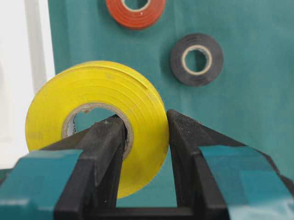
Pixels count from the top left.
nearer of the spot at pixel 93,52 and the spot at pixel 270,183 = the spot at pixel 270,183
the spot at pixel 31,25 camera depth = 15.0 inches
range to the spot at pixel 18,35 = 15.1 inches
